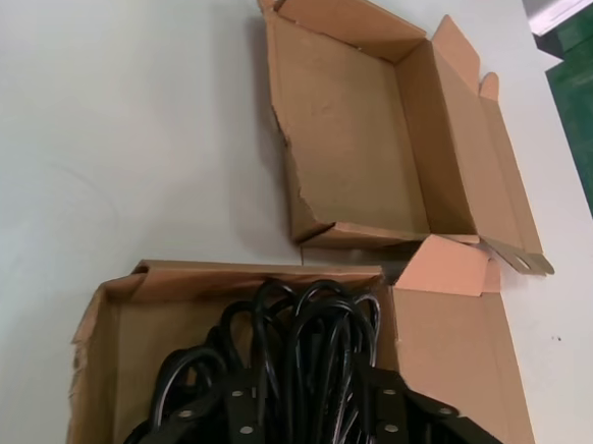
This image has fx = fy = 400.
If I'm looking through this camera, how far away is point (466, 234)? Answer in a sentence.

From the viewpoint of this photo, point (466, 234) is 388 millimeters away.

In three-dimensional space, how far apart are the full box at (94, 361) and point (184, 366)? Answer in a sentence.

The distance separating the full box at (94, 361) and point (184, 366) is roughly 46 millimeters.

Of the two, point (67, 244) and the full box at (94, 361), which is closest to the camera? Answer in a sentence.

Between point (67, 244) and the full box at (94, 361), the one that comes first in depth is the full box at (94, 361).

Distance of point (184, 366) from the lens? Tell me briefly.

Looking through the camera, point (184, 366) is about 209 millimeters away.

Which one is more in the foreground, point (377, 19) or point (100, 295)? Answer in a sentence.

Of point (377, 19) and point (100, 295), the lower depth value goes to point (100, 295).

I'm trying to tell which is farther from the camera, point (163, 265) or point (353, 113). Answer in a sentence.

Of point (163, 265) and point (353, 113), the more remote from the camera is point (353, 113).

